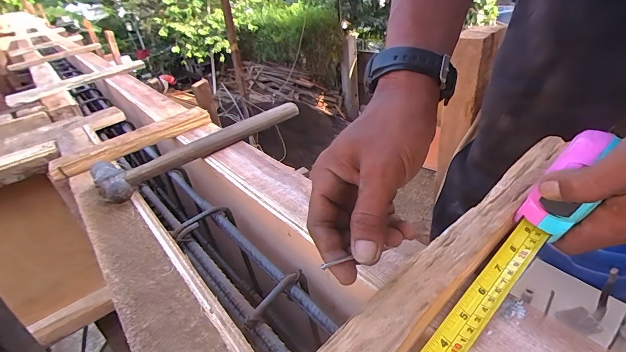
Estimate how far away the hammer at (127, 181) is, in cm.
50.2
